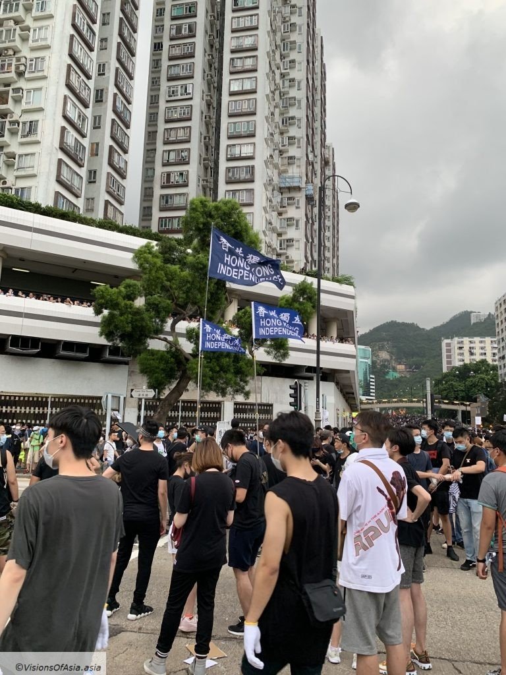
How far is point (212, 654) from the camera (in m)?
4.36
